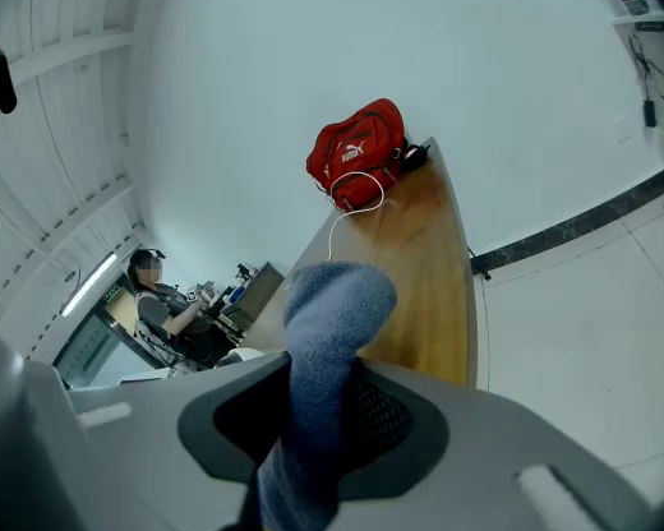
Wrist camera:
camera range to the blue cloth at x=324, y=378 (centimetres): 8.1
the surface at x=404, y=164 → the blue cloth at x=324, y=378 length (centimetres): 62.0
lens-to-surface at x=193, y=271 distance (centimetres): 269.6
